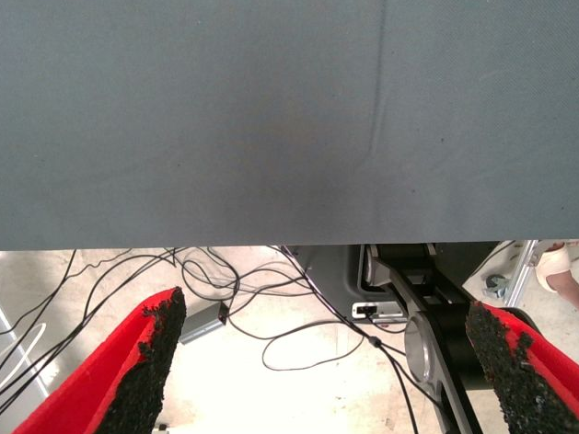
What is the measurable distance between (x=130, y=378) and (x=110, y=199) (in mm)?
203

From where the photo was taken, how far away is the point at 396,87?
21.2 centimetres

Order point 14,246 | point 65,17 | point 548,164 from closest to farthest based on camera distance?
point 65,17, point 548,164, point 14,246

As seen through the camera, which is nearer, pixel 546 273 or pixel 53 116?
pixel 53 116

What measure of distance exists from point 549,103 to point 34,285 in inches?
61.74

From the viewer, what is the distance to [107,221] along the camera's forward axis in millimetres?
250

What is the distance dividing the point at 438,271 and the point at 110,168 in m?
0.75

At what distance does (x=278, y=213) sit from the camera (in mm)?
251

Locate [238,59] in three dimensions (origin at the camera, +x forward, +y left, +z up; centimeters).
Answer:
(20.4, 2.9, 8.9)

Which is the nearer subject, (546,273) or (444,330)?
(444,330)

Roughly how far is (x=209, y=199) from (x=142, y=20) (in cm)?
11.0

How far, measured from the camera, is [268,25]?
19.6cm

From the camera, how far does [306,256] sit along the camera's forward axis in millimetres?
953

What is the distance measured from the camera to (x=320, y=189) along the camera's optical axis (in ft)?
0.80

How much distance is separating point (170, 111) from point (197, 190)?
0.174 ft

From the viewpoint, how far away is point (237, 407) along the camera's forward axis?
5.708ft

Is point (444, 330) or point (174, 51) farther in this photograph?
point (444, 330)

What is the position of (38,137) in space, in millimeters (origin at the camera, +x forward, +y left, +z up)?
(223, 156, 49)

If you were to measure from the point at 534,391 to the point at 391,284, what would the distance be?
0.81 meters

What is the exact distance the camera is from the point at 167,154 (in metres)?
0.23

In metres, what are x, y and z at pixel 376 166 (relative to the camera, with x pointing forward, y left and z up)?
(0.236, -0.058, 0.033)

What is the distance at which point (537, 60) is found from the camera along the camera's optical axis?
20.7 cm

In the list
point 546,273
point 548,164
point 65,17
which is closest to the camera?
point 65,17
